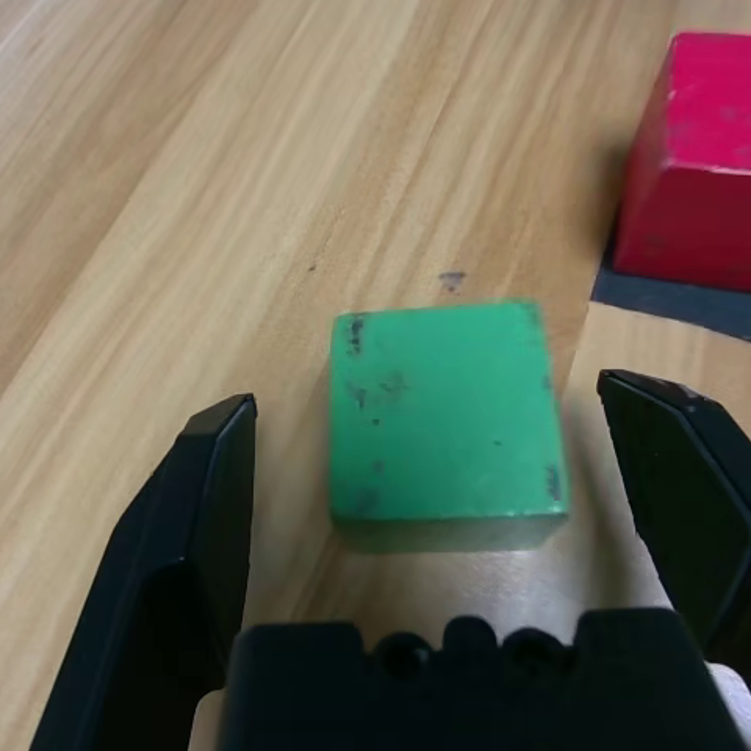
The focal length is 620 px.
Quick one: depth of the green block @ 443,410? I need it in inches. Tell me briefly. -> In this image, the depth of the green block @ 443,410 is roughly 4.5 inches.
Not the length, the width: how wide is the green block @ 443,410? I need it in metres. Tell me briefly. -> The span of the green block @ 443,410 from edge to edge is 0.042 metres.
